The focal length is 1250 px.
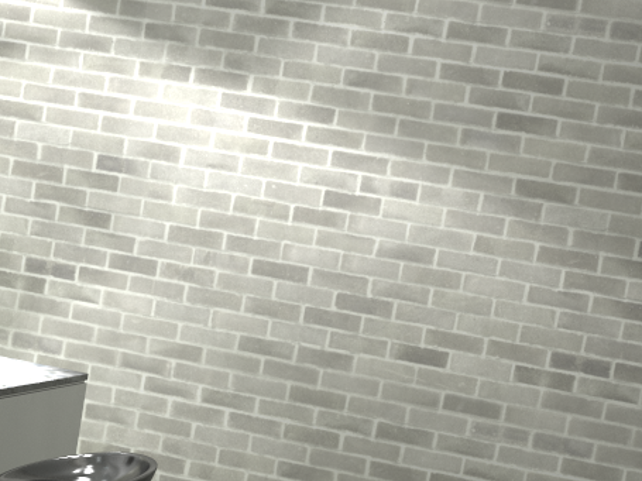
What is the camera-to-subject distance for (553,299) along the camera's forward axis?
5.34 m

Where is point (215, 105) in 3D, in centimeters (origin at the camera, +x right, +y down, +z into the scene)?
(-47, -60, 566)

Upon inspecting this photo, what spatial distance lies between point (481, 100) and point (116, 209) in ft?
5.59

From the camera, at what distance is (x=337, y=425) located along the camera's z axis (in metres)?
5.49

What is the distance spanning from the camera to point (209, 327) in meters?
5.62

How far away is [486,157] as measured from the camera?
17.8 feet

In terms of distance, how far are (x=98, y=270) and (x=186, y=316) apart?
474 millimetres

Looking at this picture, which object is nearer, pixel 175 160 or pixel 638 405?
pixel 638 405

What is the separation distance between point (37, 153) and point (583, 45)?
2480 mm

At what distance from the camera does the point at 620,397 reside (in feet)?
17.3

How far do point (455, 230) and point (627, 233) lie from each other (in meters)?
0.72

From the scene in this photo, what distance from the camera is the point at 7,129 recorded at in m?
5.84

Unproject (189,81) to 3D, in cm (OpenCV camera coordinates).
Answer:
(-59, -71, 569)

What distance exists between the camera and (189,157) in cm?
567

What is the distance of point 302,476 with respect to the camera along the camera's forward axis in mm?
5513

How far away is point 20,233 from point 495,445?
2381 mm

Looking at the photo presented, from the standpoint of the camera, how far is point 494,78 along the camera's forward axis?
5431mm

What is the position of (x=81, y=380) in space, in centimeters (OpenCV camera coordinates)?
(-89, 52, 460)

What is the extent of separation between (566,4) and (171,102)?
1766mm
